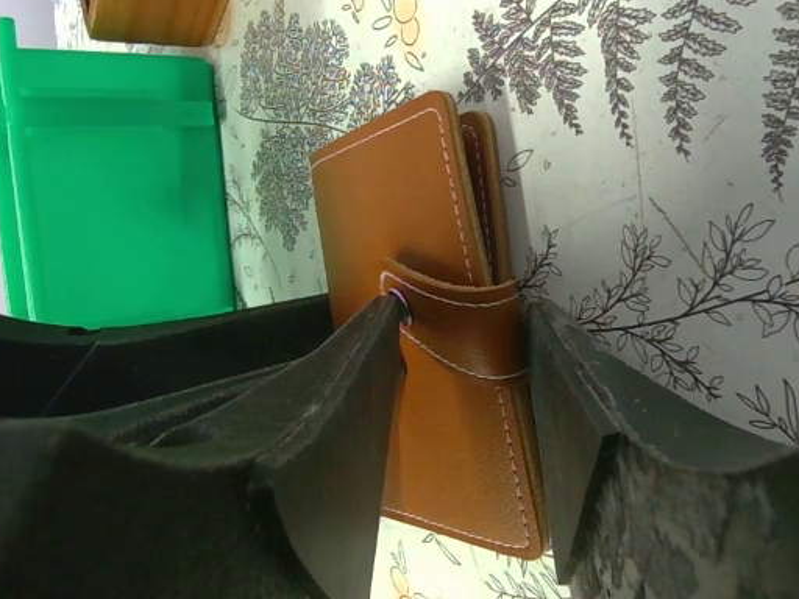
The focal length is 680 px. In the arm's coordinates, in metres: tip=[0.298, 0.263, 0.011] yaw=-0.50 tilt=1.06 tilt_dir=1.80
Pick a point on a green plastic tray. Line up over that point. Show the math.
Green plastic tray: pixel (105, 155)
Where the gripper would land: (464, 315)
Offset right in the picture ~ -0.186 m
Offset up in the picture ~ 0.029 m
Picture right, in the arm's axes = (cos(yaw), sin(yaw)) = (cos(-0.50), sin(-0.50)) = (0.878, -0.479)
Picture up, in the arm's axes = (-sin(yaw), cos(yaw)) = (0.479, 0.878)
Move = offset right * picture right + offset up * picture up = -0.186 * (0.878, -0.479) + 0.029 * (0.479, 0.878) = (-0.149, 0.115) m
New position = tip + move = (0.298, 0.263) + (-0.149, 0.115) = (0.149, 0.378) m
Distance to move = sqrt((-0.149)**2 + 0.115**2) = 0.188 m
Lined up before moving (within 0.02 m)? 0.188 >= 0.02, so no
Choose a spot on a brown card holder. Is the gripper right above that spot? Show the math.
Brown card holder: pixel (409, 184)
Where the gripper would land: (464, 315)
Offset right in the picture ~ -0.018 m
Offset up in the picture ~ 0.028 m
Picture right, in the arm's axes = (cos(yaw), sin(yaw)) = (cos(-0.50), sin(-0.50)) = (0.878, -0.479)
Picture up, in the arm's axes = (-sin(yaw), cos(yaw)) = (0.479, 0.878)
Move = offset right * picture right + offset up * picture up = -0.018 * (0.878, -0.479) + 0.028 * (0.479, 0.878) = (-0.002, 0.033) m
New position = tip + move = (0.298, 0.263) + (-0.002, 0.033) = (0.296, 0.296) m
Distance to move = sqrt((-0.002)**2 + 0.033**2) = 0.033 m
Lined up (within 0.02 m)? 0.033 >= 0.02, so no
